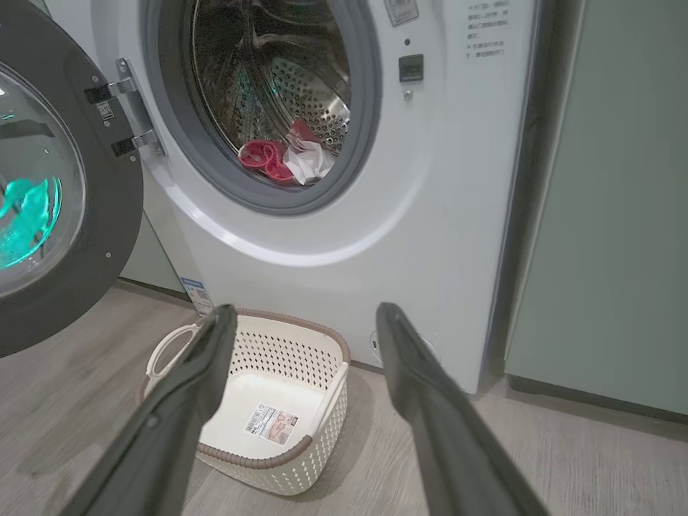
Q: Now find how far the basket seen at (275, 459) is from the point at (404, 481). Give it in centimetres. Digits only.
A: 22.3
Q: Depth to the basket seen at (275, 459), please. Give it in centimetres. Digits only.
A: 38.6
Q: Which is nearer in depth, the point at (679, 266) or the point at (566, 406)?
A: point at (679, 266)
